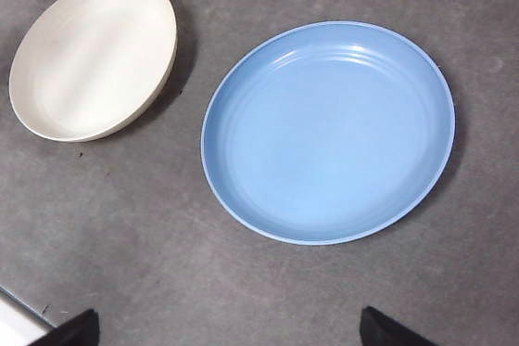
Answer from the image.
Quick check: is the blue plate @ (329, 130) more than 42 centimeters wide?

No

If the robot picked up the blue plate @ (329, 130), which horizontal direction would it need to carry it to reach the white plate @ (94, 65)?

Left

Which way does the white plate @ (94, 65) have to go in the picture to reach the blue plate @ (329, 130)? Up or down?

Down

